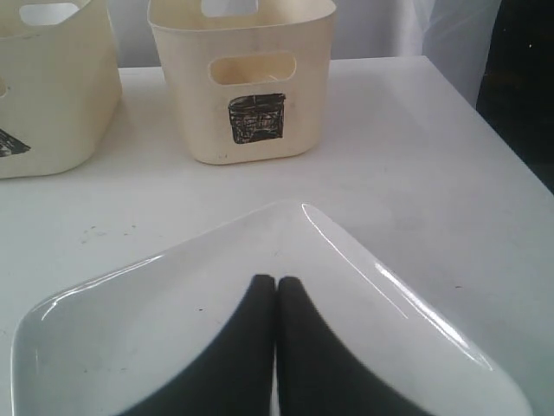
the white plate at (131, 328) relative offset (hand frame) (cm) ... 10.2 to the left, then 12.8 down, then 15.5 forward
